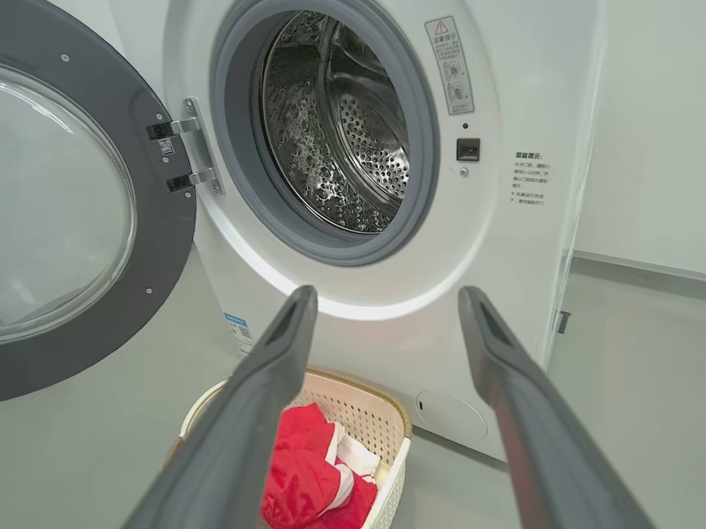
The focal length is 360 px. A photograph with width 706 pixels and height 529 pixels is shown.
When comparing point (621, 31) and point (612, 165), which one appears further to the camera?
point (612, 165)

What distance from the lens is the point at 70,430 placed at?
2.201 feet

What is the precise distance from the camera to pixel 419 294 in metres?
0.44

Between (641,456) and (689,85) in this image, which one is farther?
(689,85)

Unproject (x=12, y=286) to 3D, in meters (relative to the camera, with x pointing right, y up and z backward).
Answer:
(-0.358, -0.024, -0.388)

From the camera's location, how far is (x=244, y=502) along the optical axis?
0.184ft

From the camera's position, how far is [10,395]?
0.41 m

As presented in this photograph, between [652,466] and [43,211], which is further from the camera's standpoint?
[652,466]

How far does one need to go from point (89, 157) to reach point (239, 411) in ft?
1.53

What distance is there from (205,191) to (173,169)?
2.69 inches

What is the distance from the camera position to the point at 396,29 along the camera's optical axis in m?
0.31

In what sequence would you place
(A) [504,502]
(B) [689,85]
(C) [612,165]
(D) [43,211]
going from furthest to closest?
(C) [612,165] → (B) [689,85] → (A) [504,502] → (D) [43,211]

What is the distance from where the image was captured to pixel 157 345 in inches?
34.17

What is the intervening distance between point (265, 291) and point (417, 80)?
1.286 feet

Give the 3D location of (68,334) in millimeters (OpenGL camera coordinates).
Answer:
(-337, -83, -438)

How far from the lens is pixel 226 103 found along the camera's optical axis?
0.47 meters

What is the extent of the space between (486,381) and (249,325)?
2.082ft

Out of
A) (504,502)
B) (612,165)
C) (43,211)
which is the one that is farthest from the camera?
(612,165)

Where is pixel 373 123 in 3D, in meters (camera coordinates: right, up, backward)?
(0.040, 0.275, -0.706)

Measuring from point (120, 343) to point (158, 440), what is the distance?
241mm

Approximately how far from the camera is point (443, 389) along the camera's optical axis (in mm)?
478

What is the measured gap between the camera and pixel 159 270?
505mm

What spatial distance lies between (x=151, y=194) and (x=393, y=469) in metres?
0.44
